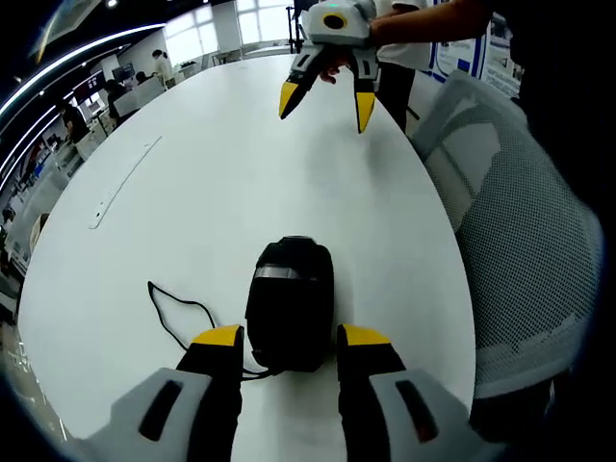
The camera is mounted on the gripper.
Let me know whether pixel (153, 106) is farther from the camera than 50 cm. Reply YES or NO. YES
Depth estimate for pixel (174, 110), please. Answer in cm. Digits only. 52.2
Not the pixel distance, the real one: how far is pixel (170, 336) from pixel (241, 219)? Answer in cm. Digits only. 14.7
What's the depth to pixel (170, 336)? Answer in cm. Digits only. 14.9
